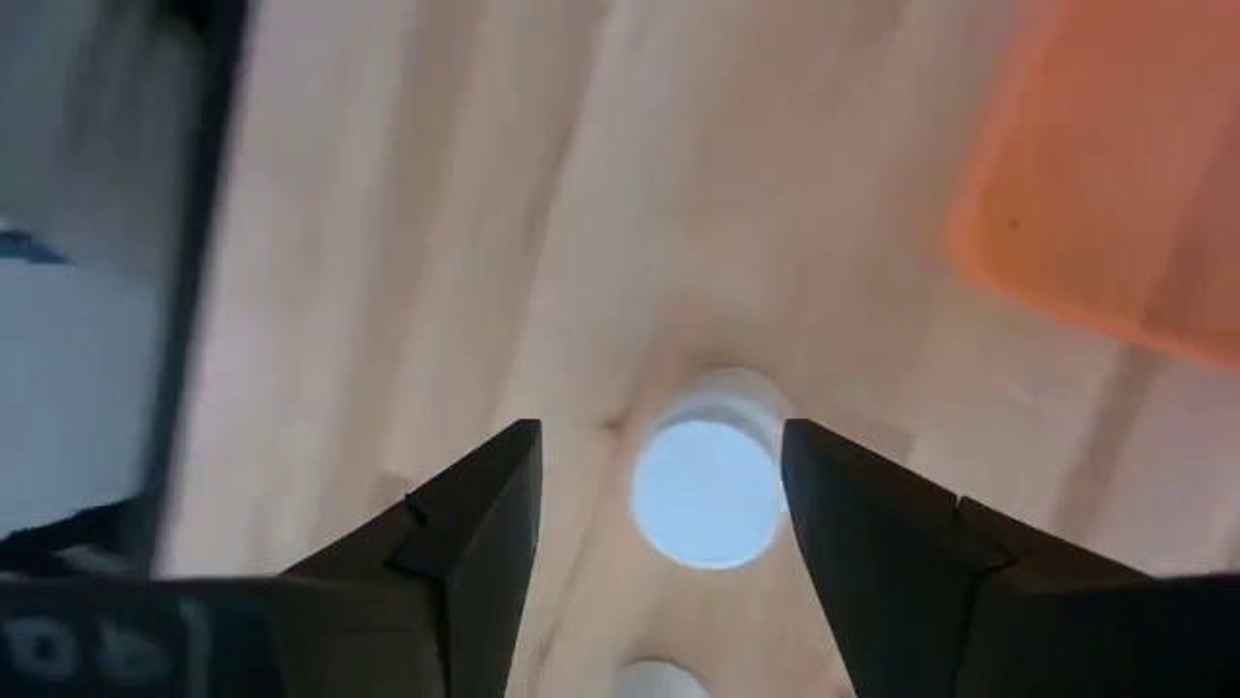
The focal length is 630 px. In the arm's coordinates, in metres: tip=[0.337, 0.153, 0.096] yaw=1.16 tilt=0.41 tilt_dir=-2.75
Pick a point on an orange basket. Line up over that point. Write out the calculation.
Orange basket: pixel (1095, 212)
Where the gripper would land: (709, 420)
Gap right in the picture ≈ 0.098 m
Gap up in the picture ≈ 0.053 m
Picture right, in the arm's axes = (cos(yaw), sin(yaw)) = (cos(1.16), sin(1.16)) = (0.399, 0.917)
Picture up, in the arm's axes = (-sin(yaw), cos(yaw)) = (-0.917, 0.399)
Move = gap right × picture right + gap up × picture up = 0.098 × (0.399, 0.917) + 0.053 × (-0.917, 0.399) = (-0.009, 0.111) m
New position = tip + move = (0.337, 0.153) + (-0.009, 0.111) = (0.328, 0.264) m
Distance to move = √((-0.009)² + 0.111²) = 0.111 m
Lined up before the move (within 0.02 m)? 0.111 ≥ 0.02, so no
